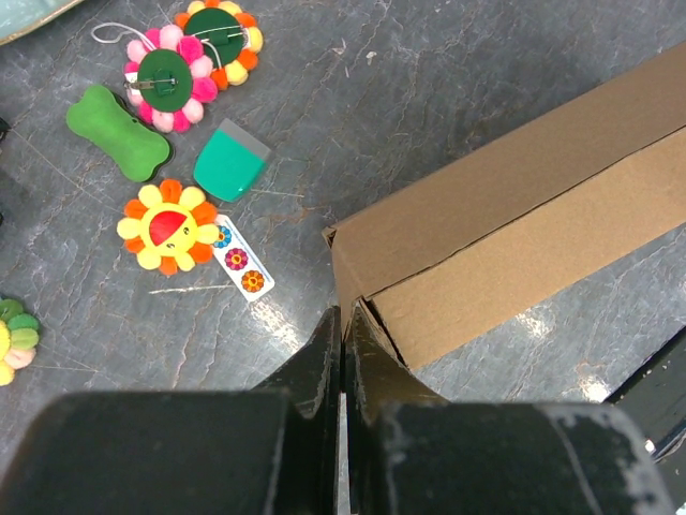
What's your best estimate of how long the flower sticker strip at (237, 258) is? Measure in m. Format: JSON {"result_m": 0.058}
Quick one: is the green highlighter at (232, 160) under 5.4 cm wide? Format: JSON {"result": true}
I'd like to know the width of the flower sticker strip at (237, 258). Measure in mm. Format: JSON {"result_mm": 25}
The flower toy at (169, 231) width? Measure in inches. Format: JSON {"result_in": 2.5}
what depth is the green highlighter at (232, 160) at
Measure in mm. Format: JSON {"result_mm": 305}
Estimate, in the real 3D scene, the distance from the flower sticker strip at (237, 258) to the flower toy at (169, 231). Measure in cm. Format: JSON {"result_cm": 5.3}
